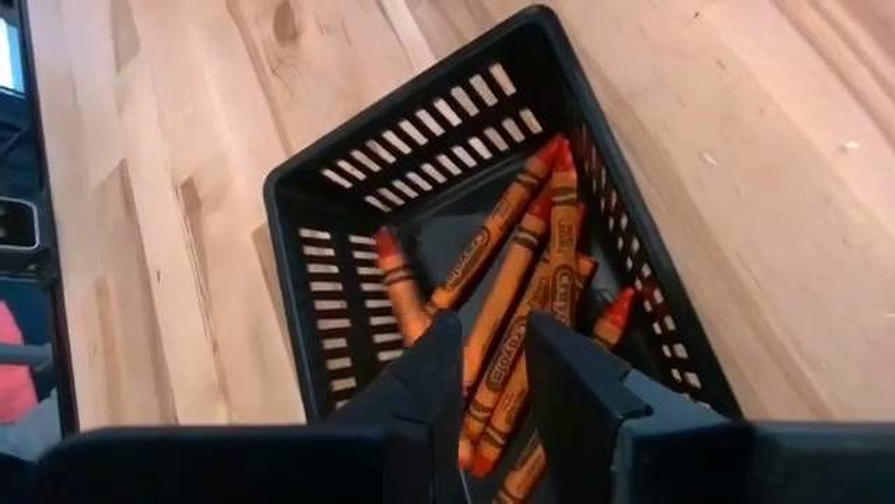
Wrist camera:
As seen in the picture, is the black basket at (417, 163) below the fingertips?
no

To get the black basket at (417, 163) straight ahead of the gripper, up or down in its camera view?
up

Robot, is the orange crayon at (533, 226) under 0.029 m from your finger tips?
no

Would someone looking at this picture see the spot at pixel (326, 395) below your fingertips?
yes

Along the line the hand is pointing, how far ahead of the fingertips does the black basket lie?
0.074 m

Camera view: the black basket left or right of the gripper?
left

